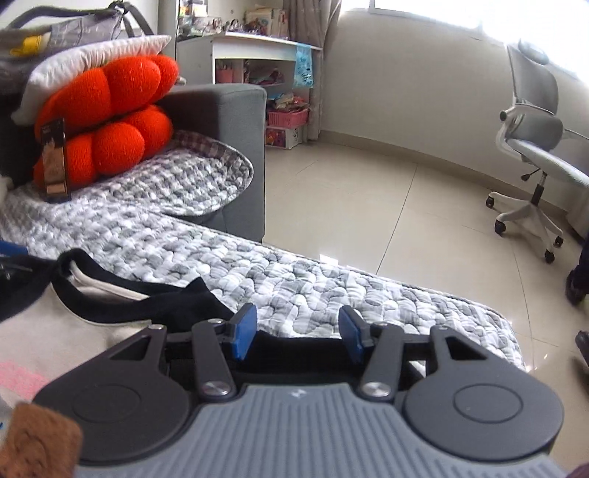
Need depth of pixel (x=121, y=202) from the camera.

About 0.34 m.

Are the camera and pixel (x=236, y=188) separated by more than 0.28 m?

Yep.

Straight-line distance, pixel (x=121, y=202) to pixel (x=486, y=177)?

They're about 2.04 m apart.

